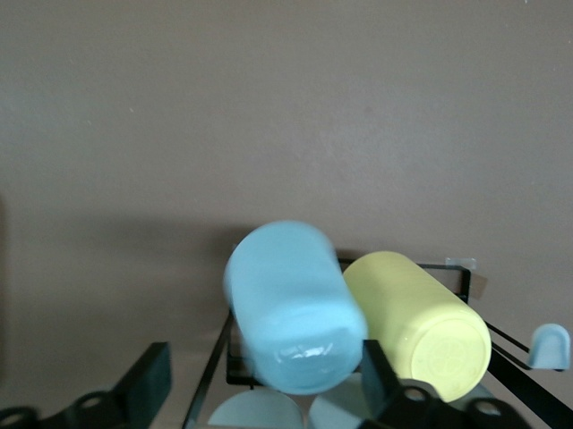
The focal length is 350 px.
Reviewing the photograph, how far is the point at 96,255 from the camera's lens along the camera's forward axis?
0.330m

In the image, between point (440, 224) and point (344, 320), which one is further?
point (440, 224)

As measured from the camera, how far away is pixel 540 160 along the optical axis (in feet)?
1.101

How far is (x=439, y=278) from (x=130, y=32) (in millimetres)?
372

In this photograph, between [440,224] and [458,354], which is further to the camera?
[440,224]

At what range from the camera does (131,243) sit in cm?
33.0

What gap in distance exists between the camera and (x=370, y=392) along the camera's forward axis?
0.438 ft

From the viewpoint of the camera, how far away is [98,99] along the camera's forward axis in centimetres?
31.6

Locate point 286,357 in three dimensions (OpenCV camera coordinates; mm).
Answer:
(-1, 65, 161)

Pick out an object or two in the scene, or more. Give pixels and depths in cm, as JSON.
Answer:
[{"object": "blue cup", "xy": [291, 308], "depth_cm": 16.2}]

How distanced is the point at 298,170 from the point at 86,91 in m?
0.208

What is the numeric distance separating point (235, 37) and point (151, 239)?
20.4cm

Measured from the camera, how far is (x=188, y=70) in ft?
1.038

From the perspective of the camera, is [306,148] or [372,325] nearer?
[372,325]

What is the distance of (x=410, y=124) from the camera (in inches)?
12.92

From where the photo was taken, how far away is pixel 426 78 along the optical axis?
32.4 centimetres

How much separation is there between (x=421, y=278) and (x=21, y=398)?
1.295 ft

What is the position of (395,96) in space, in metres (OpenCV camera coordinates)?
(0.100, -0.114, 0.325)
